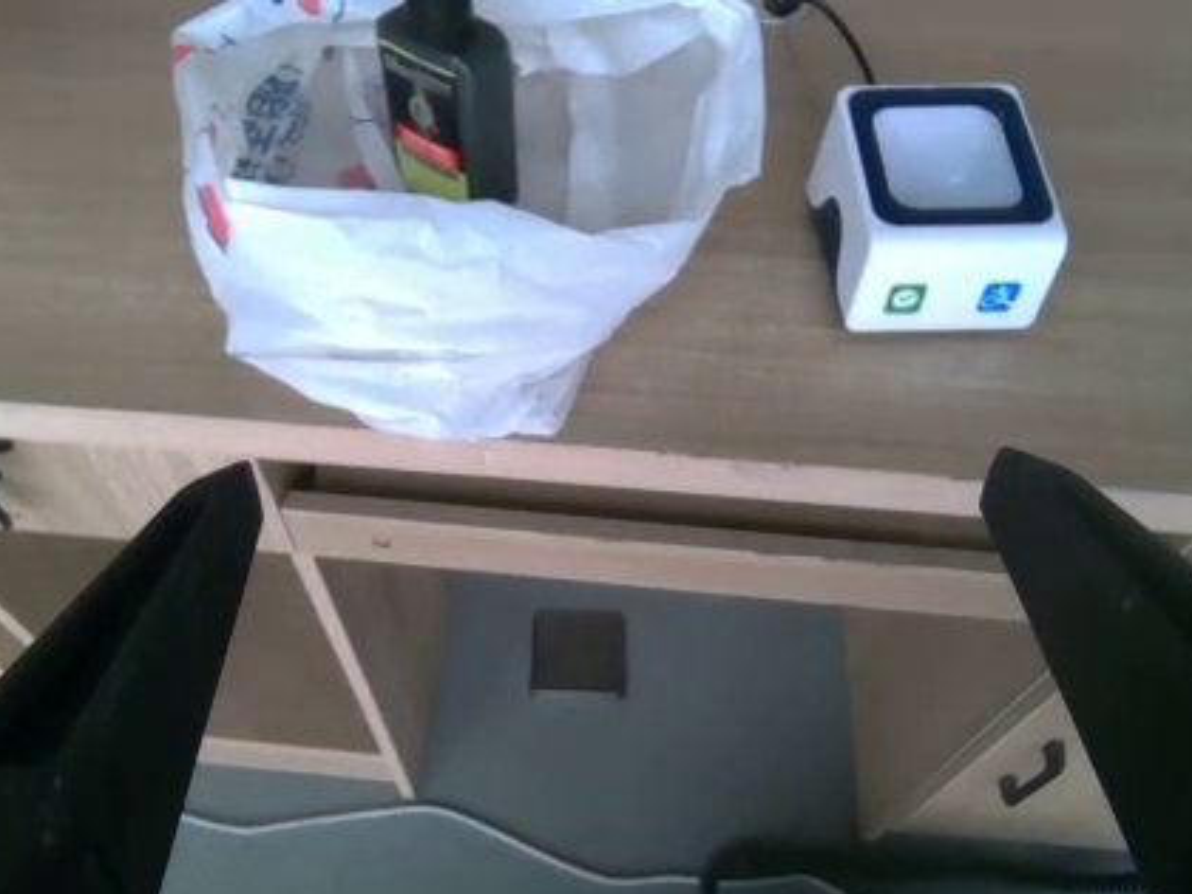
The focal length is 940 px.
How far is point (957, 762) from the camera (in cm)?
77.7
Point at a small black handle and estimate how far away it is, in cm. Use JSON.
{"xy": [1014, 790], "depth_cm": 80.0}
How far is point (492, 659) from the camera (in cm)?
114.2
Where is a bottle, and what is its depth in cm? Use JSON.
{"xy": [447, 55], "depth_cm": 41.9}
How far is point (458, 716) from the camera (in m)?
1.102
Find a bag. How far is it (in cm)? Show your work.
Location: (427, 307)
Opposite edges: (185, 218), (708, 218)
Apparent span = 708 − 185 = 523 px
True span ≈ 22.9 cm
Depth = focal length × true span ÷ apparent span = 940 × 22.9 ÷ 523 = 41.2 cm
